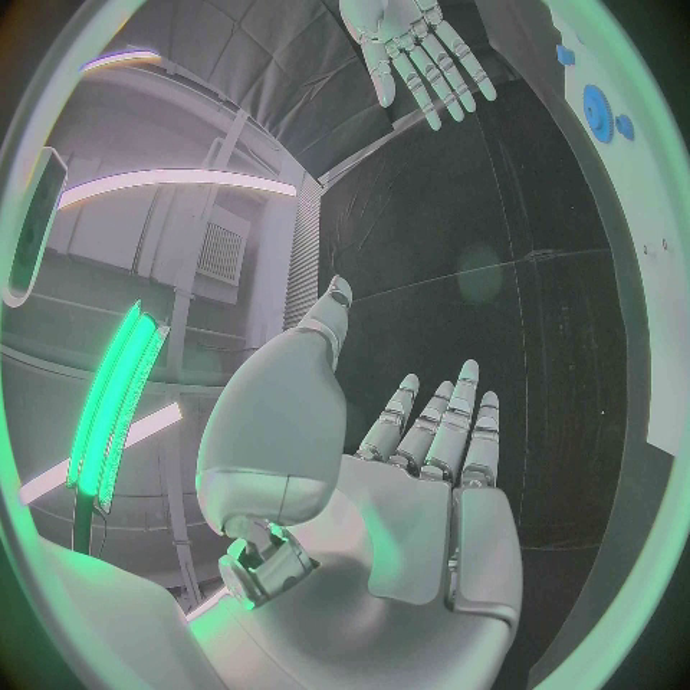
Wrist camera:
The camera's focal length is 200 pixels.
| larger camera distance pixel (x=362, y=154) or pixel (x=488, y=177) | pixel (x=362, y=154) |
| nearest pick (pixel (x=518, y=299), pixel (x=325, y=260)) | pixel (x=518, y=299) |
| pixel (x=184, y=332) z-depth (millimeters) | 1318 |
